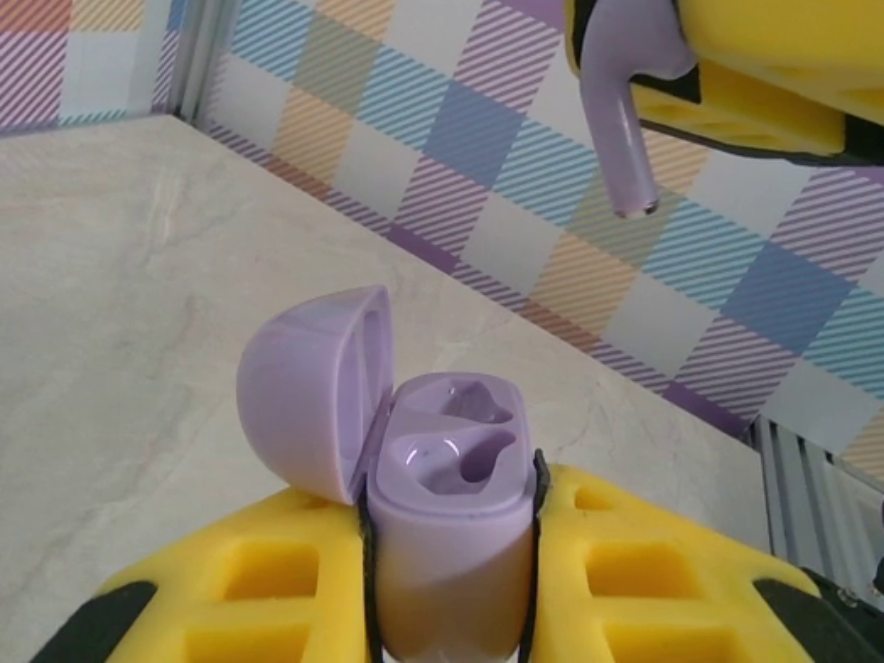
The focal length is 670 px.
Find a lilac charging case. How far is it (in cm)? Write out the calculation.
Pixel: (441, 447)
Edges: (306, 302), (522, 622)
Span in the image = √((522 - 306)² + (622 - 302)²) = 386 px
Actual span ≈ 4.6 cm
Depth = focal length × actual span / span in the image = 670 × 4.6 / 386 = 8.0 cm
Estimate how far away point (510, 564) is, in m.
0.071
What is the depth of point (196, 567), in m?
0.062
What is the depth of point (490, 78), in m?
0.680
